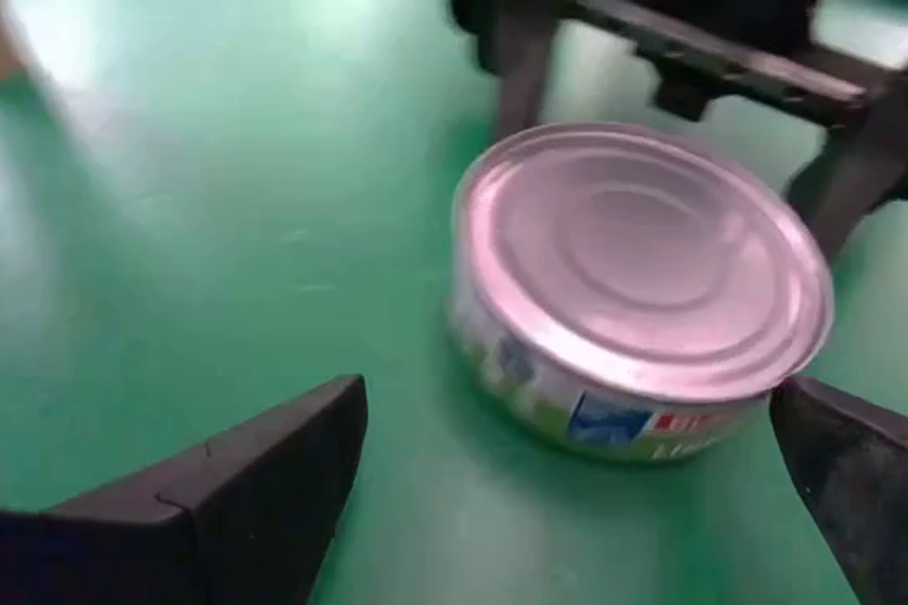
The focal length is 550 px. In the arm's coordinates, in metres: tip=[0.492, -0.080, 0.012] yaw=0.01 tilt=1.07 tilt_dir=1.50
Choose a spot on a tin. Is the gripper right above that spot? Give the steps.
Tin: at (641, 286)
Where the gripper would land: (577, 402)
Error right in the picture ≈ 0.011 m
Error up in the picture ≈ 0.019 m
Picture right, in the arm's axes = (cos(yaw), sin(yaw)) = (cos(0.01), sin(0.01)) = (1.000, 0.010)
Picture up, in the arm's axes = (-sin(yaw), cos(yaw)) = (-0.010, 1.000)
Move = error right * picture right + error up * picture up = 0.011 * (1.000, 0.010) + 0.019 * (-0.010, 1.000) = (0.011, 0.019) m
Goal = tip + move = (0.492, -0.080) + (0.011, 0.019) = (0.503, -0.061) m
Distance to move = sqrt(0.011^2 + 0.019^2) = 0.022 m
Lined up (within 0.02 m)? 0.022 >= 0.02, so no
